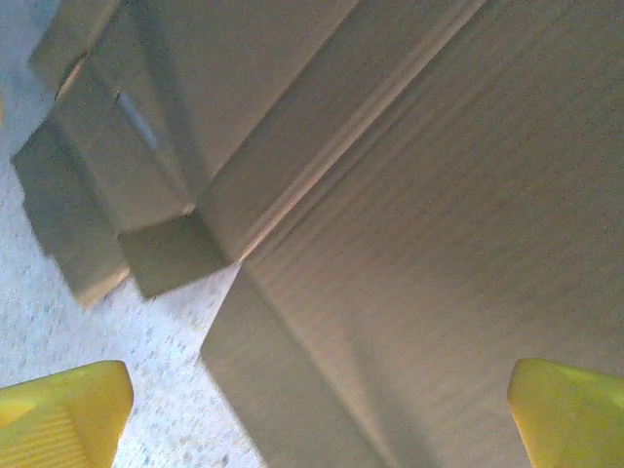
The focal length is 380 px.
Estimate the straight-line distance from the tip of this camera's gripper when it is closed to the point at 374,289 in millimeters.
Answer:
90

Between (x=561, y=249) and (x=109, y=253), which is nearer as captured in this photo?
(x=561, y=249)

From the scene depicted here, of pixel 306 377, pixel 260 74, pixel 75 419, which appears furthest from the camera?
pixel 260 74

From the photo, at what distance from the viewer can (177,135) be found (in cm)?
23.7

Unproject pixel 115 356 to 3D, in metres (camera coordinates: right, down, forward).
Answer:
(-0.132, 0.079, 0.253)

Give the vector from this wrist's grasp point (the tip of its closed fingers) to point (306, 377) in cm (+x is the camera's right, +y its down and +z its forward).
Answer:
(-0.5, 3.6, 9.8)

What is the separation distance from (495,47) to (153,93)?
7.97 inches

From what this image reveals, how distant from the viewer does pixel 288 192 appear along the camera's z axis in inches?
7.89

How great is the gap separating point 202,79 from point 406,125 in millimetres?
131

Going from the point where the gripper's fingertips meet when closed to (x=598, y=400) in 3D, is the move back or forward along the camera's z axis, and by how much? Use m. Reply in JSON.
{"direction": "back", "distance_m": 0.025}

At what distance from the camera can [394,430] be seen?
0.561ft

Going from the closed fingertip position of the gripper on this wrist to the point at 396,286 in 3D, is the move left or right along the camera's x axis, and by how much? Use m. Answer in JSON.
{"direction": "right", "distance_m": 0.036}

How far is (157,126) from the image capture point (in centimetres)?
24.5

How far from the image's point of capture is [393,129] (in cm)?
17.7

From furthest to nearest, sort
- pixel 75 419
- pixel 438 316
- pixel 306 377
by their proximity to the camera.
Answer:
pixel 306 377 > pixel 438 316 > pixel 75 419

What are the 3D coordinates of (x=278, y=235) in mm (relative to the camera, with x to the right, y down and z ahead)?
(-18, -1, 202)

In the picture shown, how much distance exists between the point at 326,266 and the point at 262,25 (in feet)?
0.46

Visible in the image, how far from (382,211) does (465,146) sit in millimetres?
45

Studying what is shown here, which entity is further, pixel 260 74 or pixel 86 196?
pixel 86 196

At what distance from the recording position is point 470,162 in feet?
0.53

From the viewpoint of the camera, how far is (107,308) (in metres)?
0.26

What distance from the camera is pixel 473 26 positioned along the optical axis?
0.16 m

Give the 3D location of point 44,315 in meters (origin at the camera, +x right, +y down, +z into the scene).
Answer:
(-0.207, 0.059, 0.290)

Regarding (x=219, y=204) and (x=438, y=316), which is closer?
(x=438, y=316)

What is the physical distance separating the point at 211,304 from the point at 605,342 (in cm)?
18.5

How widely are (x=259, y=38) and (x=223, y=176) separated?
80mm

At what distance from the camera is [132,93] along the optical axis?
0.26 metres
